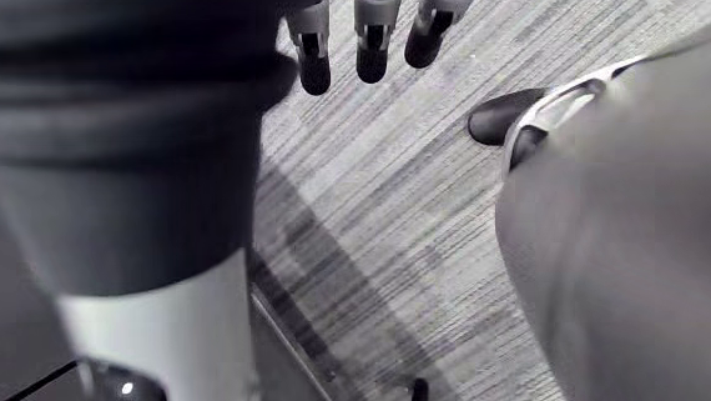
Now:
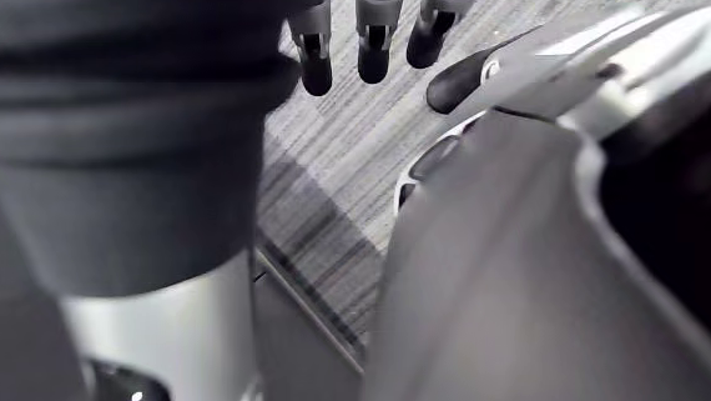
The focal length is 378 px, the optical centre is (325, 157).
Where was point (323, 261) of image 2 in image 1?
[301, 268]
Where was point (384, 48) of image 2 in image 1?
on the gripper
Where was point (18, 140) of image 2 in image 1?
on the gripper
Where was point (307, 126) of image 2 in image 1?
[292, 136]
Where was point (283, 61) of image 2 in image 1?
on the gripper
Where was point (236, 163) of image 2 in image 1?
on the gripper
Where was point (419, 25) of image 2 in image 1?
on the gripper
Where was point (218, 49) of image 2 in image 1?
on the gripper
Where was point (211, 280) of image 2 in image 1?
on the gripper
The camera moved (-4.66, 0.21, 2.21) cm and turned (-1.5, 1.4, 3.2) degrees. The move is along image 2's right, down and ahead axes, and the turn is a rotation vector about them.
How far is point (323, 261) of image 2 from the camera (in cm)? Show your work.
Same point in image 1: (301, 268)
Lens distortion: small
Corrected for the turn = (301, 268) rotated by (1.5, -1.4, -3.2) degrees = (298, 259)
Parallax in x = 298 - 323 = -25 px
Pixels from centre = 298 - 325 = -27 px
Depth = (focal length × move right - pixels from centre × move ahead) / parallax = (378 × (-4.66) - (-27) × 2.21) / (-25) = (-1761.48 - (-59.67)) / (-25) = -1701.81 / (-25) = 68.1 cm
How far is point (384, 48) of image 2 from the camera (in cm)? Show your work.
Same point in image 1: it moves with the camera, so can't triangulate
Estimated depth ≈ 16.5 cm
